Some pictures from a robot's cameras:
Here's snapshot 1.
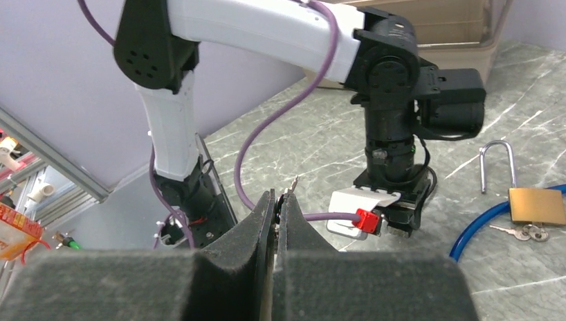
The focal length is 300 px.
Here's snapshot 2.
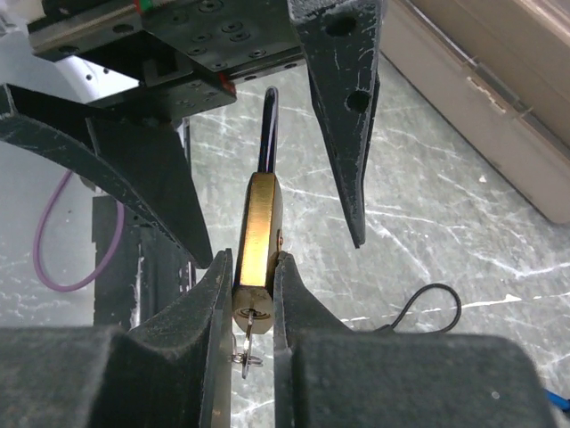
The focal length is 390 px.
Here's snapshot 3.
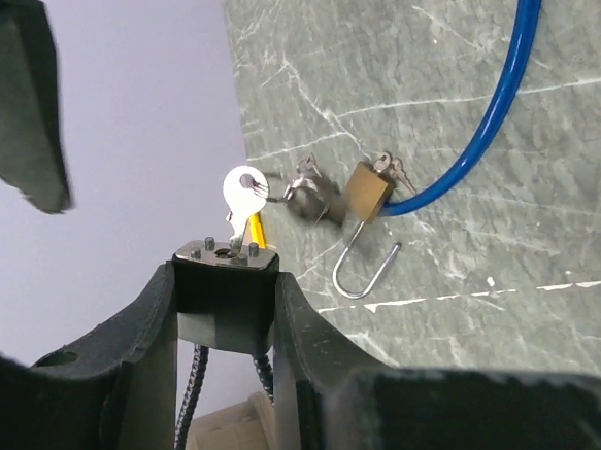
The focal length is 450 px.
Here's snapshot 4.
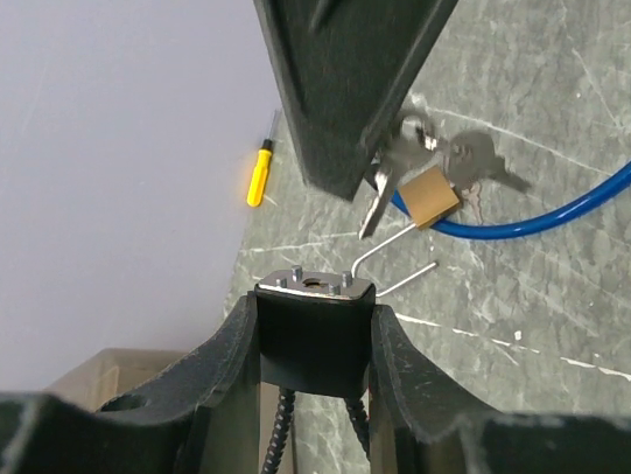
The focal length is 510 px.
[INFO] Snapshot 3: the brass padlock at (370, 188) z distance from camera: 454 millimetres
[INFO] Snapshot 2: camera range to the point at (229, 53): 135 millimetres
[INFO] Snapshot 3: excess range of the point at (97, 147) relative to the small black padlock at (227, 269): 549 millimetres
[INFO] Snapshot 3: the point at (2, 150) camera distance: 165 millimetres
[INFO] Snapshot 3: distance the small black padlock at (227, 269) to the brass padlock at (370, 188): 338 millimetres
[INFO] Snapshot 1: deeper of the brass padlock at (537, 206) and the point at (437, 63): the point at (437, 63)
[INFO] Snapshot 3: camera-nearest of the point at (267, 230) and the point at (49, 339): the point at (49, 339)
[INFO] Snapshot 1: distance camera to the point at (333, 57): 275 millimetres
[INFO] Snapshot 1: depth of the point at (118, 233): 685 millimetres
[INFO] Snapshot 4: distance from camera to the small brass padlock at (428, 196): 471 millimetres
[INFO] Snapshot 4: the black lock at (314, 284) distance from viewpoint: 145 millimetres
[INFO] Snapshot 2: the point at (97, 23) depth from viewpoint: 109 millimetres
